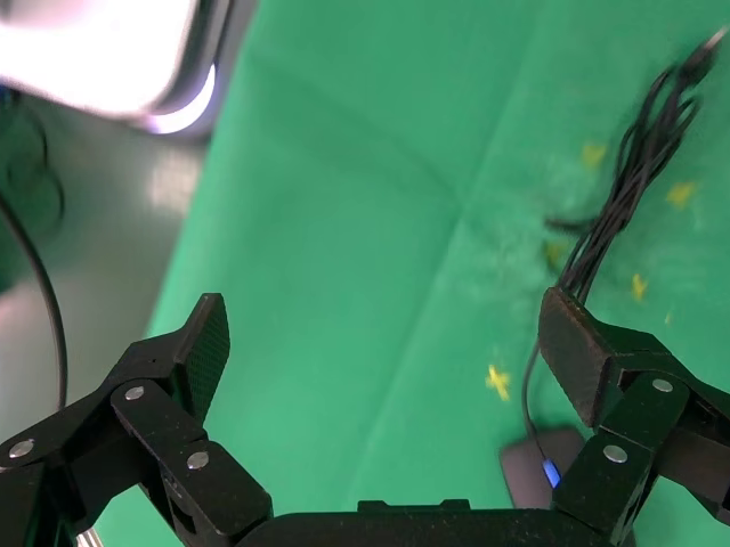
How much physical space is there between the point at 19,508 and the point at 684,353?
1.069 ft

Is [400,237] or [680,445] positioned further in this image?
[400,237]

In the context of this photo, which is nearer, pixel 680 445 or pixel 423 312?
pixel 680 445

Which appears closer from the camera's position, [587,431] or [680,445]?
[680,445]

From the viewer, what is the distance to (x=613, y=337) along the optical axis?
120 mm

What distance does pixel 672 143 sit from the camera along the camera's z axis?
0.883 ft

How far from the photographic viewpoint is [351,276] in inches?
11.64

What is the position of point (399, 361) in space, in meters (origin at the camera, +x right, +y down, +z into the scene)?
(0.021, 0.054, 0.303)

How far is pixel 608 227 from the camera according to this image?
273 mm

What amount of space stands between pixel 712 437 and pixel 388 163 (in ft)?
0.72

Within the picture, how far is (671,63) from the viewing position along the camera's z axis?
27.1cm

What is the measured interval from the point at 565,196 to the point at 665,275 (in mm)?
74

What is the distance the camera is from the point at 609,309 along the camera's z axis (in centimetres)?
29.1

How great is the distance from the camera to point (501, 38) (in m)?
0.27

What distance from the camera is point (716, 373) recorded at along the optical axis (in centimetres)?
29.4

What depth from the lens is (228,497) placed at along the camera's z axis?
0.07 m

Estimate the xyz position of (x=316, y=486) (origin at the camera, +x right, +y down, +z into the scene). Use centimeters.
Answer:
(-3.2, 13.8, 31.8)

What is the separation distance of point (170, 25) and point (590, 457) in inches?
11.80

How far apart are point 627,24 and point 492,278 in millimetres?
153

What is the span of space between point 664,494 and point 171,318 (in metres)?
0.32

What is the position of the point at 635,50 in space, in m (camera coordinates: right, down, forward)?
(0.145, -0.120, 0.271)
